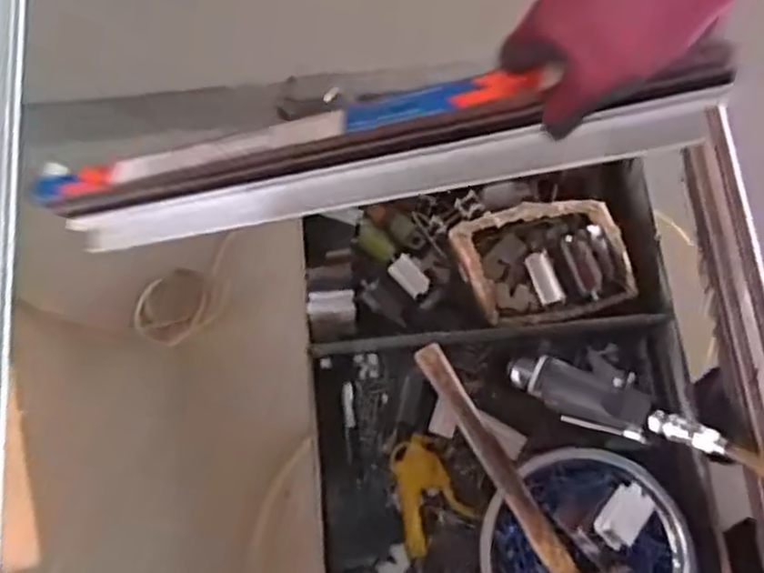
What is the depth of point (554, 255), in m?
0.768
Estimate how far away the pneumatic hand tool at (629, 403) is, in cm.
70.6
